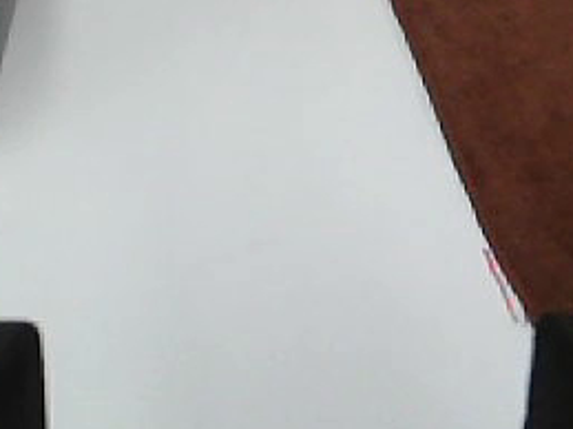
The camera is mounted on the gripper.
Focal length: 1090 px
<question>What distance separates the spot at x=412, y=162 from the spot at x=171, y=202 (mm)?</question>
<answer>100 mm</answer>
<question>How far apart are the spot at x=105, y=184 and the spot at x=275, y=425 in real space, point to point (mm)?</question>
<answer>125 mm</answer>
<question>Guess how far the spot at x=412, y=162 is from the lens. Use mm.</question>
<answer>450 mm</answer>
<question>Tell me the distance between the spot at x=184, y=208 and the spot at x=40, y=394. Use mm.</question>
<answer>318 mm</answer>
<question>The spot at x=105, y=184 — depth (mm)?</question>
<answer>446 mm</answer>
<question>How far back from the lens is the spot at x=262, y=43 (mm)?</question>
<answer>491 mm</answer>
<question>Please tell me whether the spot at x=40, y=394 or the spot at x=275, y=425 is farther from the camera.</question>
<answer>the spot at x=275, y=425</answer>
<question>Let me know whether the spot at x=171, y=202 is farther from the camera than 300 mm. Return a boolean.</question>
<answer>true</answer>
